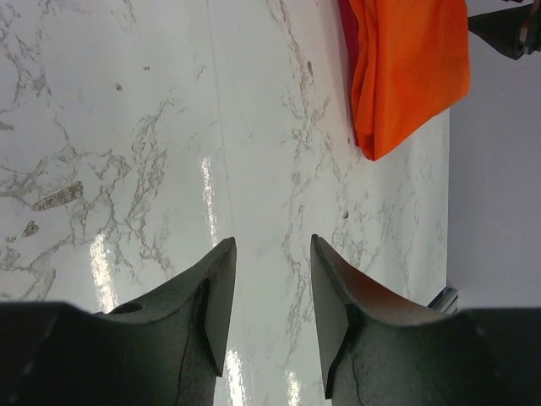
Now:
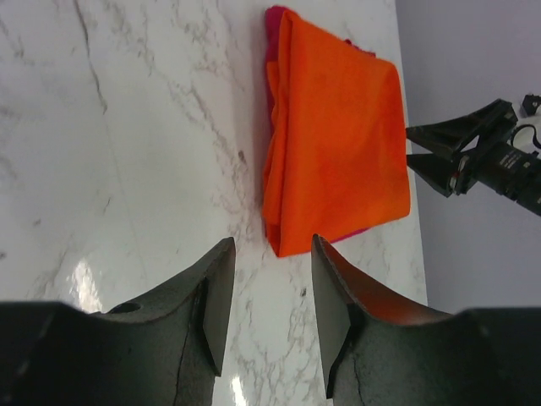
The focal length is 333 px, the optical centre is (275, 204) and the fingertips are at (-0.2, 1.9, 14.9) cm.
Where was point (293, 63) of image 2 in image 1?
out of view
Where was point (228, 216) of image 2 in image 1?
[294, 119]
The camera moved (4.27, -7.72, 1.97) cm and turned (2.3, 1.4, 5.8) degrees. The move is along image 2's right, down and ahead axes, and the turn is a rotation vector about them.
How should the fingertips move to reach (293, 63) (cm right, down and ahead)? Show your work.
In image 1: out of view, so can't triangulate
Depth by eye: about 26.4 cm
Right of the camera = (x - centre x) * depth / focal length = (293 - 275) * 26.4 / 333 = 1.4 cm
Down from the camera = (y - centre y) * depth / focal length = (63 - 204) * 26.4 / 333 = -11.2 cm
Offset = (right, down, depth) - fingertips = (1.4, -11.2, 26.4) - (-0.2, 1.9, 14.9) = (1.6, -13.1, 11.5) cm
Between the fingers? no
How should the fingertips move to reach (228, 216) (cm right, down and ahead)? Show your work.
In image 1: (294, 119)
Lens distortion: small
Without the rotation = (294, 119) rotated by (-2.3, -1.4, -5.8) degrees = (278, 132)
Disparity in y = 132 - 216 = -84 px
Pixels from centre = 132 - 204 = -72 px
Depth = (focal length * move down - pixels from centre * move ahead) / disparity = (333 * (-7.72) - (-72) * 1.97) / (-84) = (-2570.76 - (-141.84)) / (-84) = -2428.92 / (-84) = 28.9 cm
Right of the camera = (x - centre x) * depth / focal length = (228 - 275) * 28.9 / 333 = -4.1 cm
Down from the camera = (y - centre y) * depth / focal length = (216 - 204) * 28.9 / 333 = 1.0 cm
Offset = (right, down, depth) - fingertips = (-4.1, 1.0, 28.9) - (-0.2, 1.9, 14.9) = (-3.9, -0.9, 14.0) cm
Between the fingers? no
